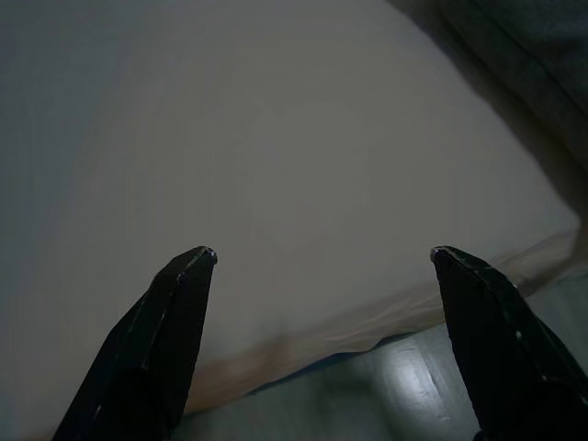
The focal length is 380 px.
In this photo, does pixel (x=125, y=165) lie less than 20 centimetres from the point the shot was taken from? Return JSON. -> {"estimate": false}
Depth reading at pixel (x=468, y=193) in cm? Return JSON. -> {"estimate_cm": 35.8}
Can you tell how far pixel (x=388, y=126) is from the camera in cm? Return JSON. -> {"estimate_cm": 40.2}
